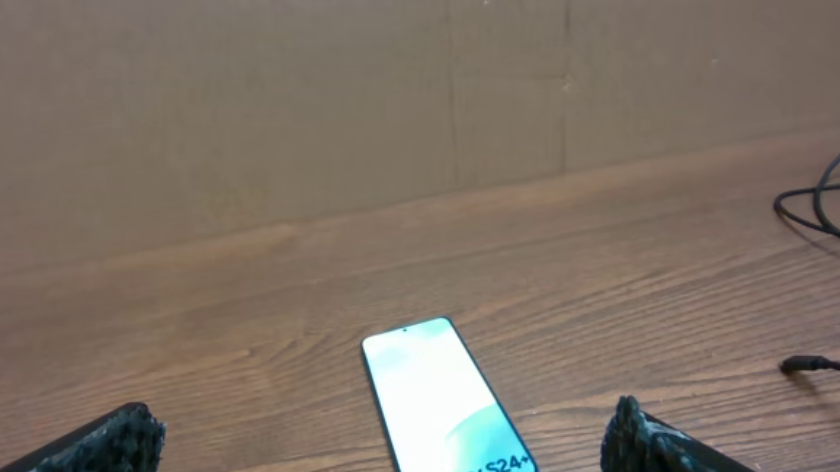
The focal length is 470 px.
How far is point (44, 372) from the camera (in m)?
0.419
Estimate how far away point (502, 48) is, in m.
0.565
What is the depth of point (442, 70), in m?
0.568
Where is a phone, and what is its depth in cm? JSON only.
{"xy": [465, 465], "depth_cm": 27.0}
